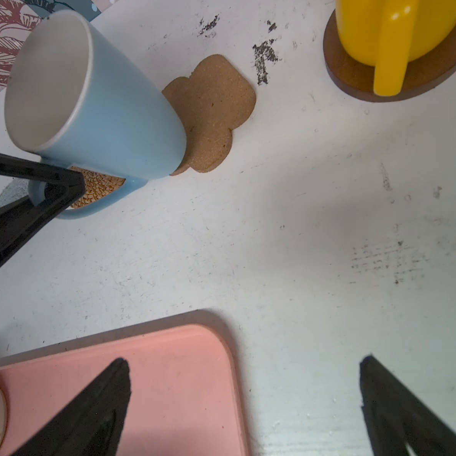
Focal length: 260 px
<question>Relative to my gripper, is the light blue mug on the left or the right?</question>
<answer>left</answer>
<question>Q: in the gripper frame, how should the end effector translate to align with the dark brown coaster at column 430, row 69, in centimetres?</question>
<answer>13.3 right, then 9.8 up</answer>
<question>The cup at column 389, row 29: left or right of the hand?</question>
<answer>right</answer>
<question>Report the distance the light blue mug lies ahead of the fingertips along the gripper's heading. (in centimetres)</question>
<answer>9.3</answer>
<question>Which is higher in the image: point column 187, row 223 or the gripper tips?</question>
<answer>Point column 187, row 223</answer>
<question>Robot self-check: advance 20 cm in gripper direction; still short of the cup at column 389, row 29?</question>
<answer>Nope</answer>
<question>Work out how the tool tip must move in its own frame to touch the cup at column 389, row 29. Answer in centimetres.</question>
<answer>6.9 right, then 11.1 up, then 8.8 forward</answer>
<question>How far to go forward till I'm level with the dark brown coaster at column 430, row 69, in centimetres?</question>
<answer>15.0</answer>
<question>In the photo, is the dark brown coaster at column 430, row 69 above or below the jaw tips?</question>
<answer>Above</answer>
